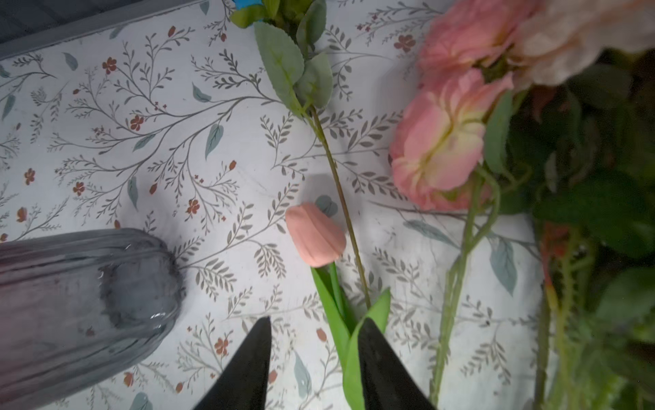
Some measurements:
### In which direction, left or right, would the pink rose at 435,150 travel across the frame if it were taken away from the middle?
Right.

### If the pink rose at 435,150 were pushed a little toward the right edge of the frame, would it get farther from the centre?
Yes.

